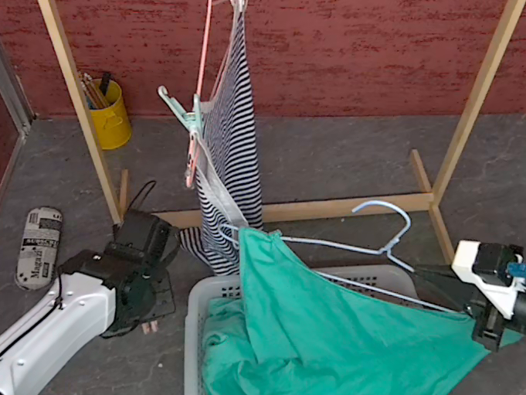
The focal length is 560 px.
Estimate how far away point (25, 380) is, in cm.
47.3
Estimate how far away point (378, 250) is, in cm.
62.0
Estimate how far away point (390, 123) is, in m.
1.23
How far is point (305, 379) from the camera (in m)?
0.81
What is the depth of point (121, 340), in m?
0.91
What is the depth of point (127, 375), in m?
0.88
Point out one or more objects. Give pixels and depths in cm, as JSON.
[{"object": "yellow pencil cup", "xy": [113, 131], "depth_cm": 113.3}, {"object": "mint clothespin lower striped", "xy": [193, 120], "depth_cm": 60.7}, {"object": "pink wire hanger", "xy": [190, 165], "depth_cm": 59.2}]
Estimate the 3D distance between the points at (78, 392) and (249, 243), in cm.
40.1
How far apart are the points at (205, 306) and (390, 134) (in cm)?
57.9
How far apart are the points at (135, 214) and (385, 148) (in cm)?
64.9
